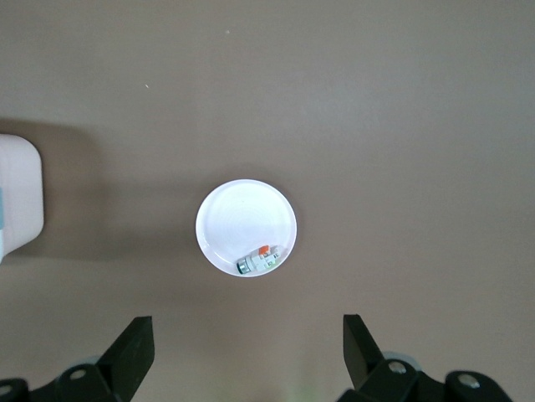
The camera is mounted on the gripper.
- the plate at (246, 215) side relative to gripper (left/right): left
- camera-to-plate at (246, 215) distance (centimeters): 60.2
